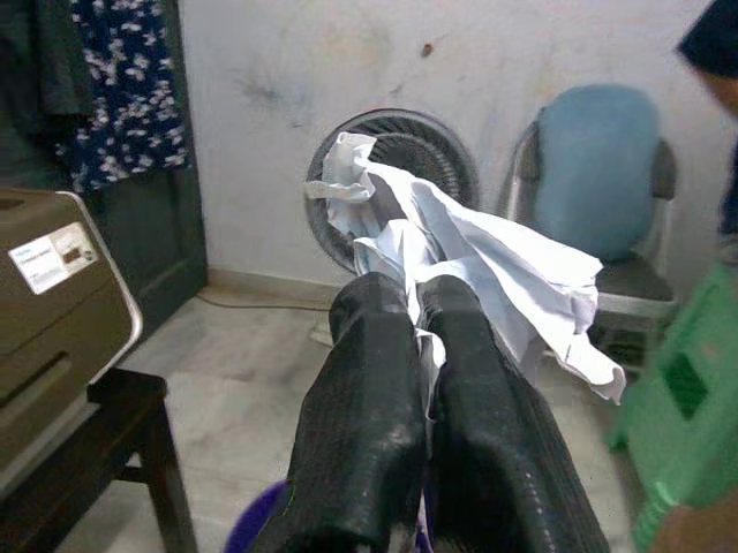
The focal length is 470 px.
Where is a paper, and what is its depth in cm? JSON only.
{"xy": [413, 235], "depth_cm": 11.6}
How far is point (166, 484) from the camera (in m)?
0.748
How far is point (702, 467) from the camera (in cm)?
83.2
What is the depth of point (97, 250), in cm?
56.4
